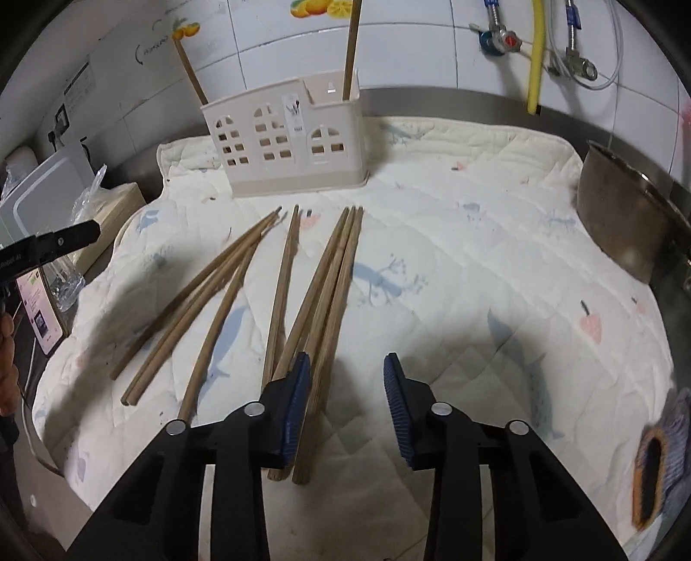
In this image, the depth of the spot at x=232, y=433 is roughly 2.6 inches.
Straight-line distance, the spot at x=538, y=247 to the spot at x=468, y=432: 8.3 inches.
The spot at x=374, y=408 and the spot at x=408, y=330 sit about 2.1 inches from each other.
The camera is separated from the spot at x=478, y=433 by 2.6 inches.
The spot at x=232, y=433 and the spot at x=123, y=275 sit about 12.8 inches from each other.
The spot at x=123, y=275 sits 10.1 inches from the camera.
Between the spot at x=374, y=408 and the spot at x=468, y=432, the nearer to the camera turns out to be the spot at x=468, y=432.
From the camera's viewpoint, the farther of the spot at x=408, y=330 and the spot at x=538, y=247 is the spot at x=538, y=247.
